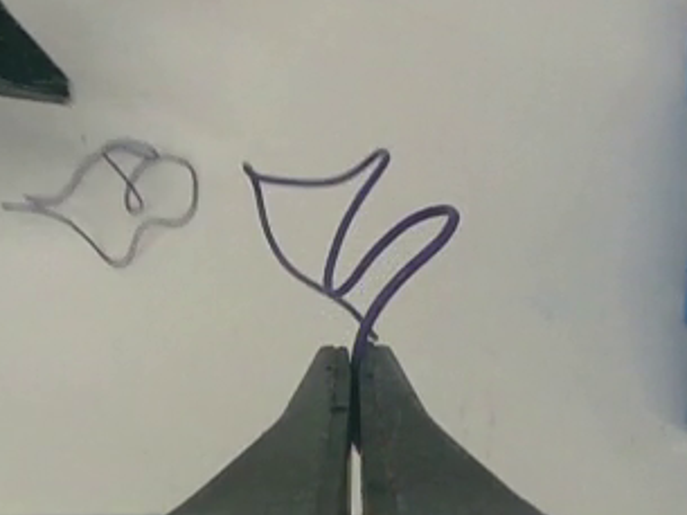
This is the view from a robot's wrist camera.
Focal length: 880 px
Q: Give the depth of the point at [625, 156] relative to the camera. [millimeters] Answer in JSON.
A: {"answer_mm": 496}
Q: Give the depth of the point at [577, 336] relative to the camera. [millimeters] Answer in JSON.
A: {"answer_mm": 462}
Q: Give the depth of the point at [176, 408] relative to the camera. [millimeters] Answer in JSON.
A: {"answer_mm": 492}
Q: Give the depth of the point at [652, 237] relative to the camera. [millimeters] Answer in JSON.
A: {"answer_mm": 475}
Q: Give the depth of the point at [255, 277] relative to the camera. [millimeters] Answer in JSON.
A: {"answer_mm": 513}
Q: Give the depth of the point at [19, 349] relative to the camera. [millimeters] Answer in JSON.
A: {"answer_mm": 527}
